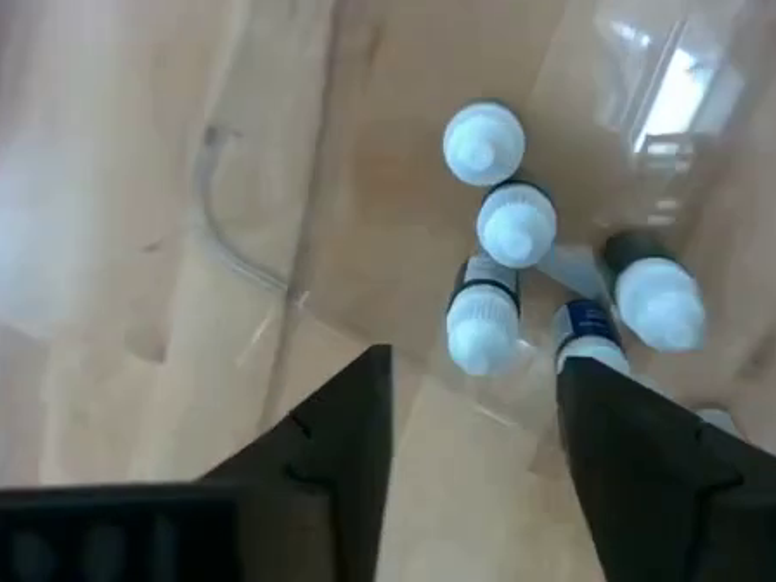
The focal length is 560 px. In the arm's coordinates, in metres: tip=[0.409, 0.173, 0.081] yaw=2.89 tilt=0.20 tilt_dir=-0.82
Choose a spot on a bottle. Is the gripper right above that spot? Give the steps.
Bottle: at (482, 316)
Where the gripper would land: (490, 335)
Error right in the picture ≈ -0.002 m
Error up in the picture ≈ 0.004 m
Picture right, in the arm's axes = (cos(yaw), sin(yaw)) = (cos(2.89), sin(2.89)) = (-0.969, 0.249)
Picture up, in the arm's axes = (-sin(yaw), cos(yaw)) = (-0.249, -0.969)
Move = error right × picture right + error up × picture up = -0.002 × (-0.969, 0.249) + 0.004 × (-0.249, -0.969) = (0.001, -0.004) m
Goal = tip + move = (0.409, 0.173) + (0.001, -0.004) = (0.410, 0.169) m
Length of the move = √(0.001² + (-0.004)²) = 0.004 m
Lined up (within 0.02 m)? 0.004 < 0.02, so yes
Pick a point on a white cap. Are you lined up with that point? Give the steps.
White cap: at (485, 137)
Where the gripper would land: (490, 335)
Error right in the picture ≈ -0.002 m
Error up in the picture ≈ 0.045 m
Picture right, in the arm's axes = (cos(yaw), sin(yaw)) = (cos(2.89), sin(2.89)) = (-0.969, 0.249)
Picture up, in the arm's axes = (-sin(yaw), cos(yaw)) = (-0.249, -0.969)
Move = error right × picture right + error up × picture up = -0.002 × (-0.969, 0.249) + 0.045 × (-0.249, -0.969) = (-0.009, -0.044) m
Goal = tip + move = (0.409, 0.173) + (-0.009, -0.044) = (0.400, 0.129) m
Length of the move = √((-0.009)² + (-0.044)²) = 0.045 m
Lined up (within 0.02 m)? 0.045 ≥ 0.02, so no
